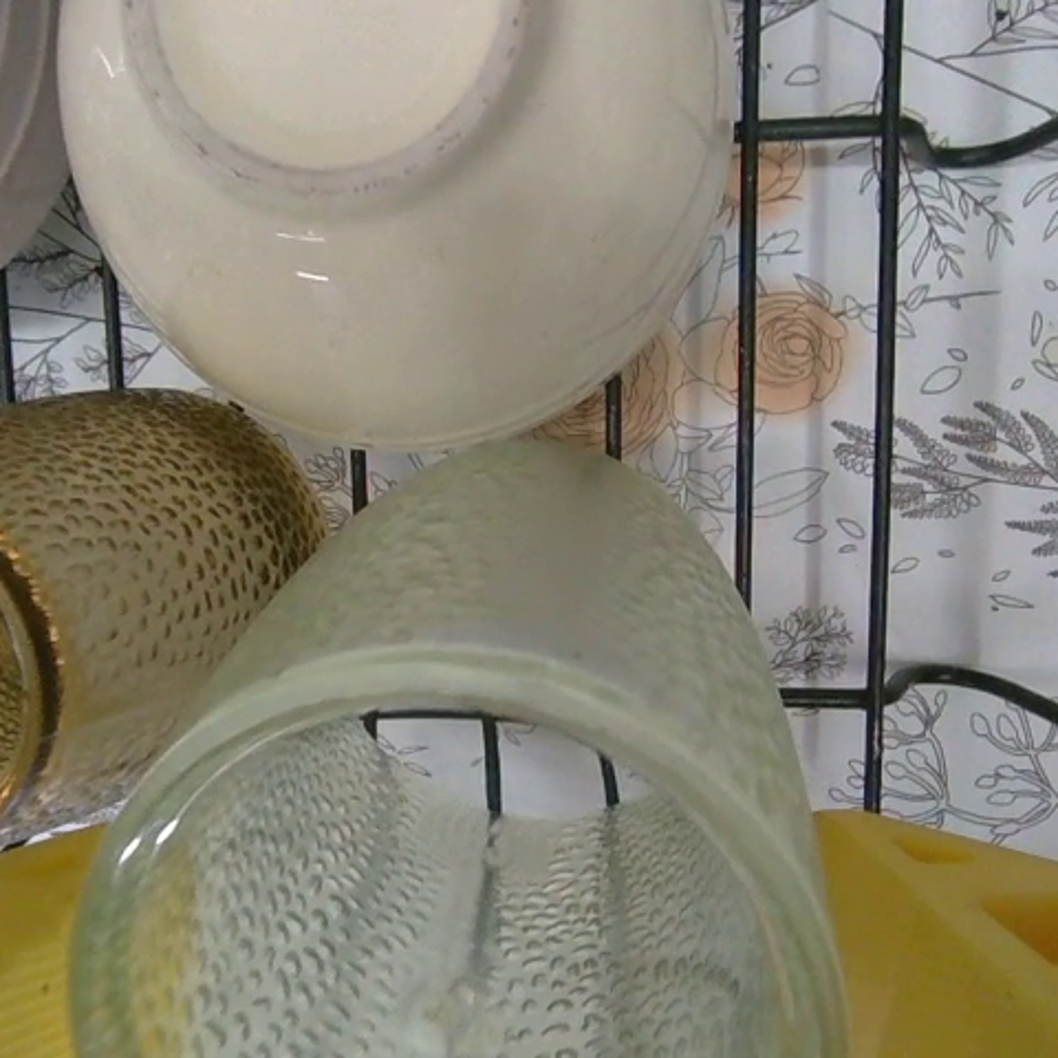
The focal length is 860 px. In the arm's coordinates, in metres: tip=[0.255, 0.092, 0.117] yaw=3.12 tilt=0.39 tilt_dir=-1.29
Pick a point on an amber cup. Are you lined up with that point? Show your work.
Amber cup: at (5, 594)
Spot straight below the gripper: (534, 651)
Offset right in the image ~ -0.056 m
Offset up in the image ~ 0.029 m
Image right, in the arm's axes = (cos(yaw), sin(yaw)) = (cos(3.12), sin(3.12)) = (-1.000, 0.022)
Image up, in the arm's axes = (-sin(yaw), cos(yaw)) = (-0.022, -1.000)
Move = offset right * image right + offset up * image up = -0.056 * (-1.000, 0.022) + 0.029 * (-0.022, -1.000) = (0.055, -0.030) m
Target = tip + move = (0.255, 0.092) + (0.055, -0.030) = (0.310, 0.062) m
Distance to move = sqrt(0.055**2 + (-0.030)**2) = 0.063 m
Lined up (within 0.02 m)? 0.063 >= 0.02, so no
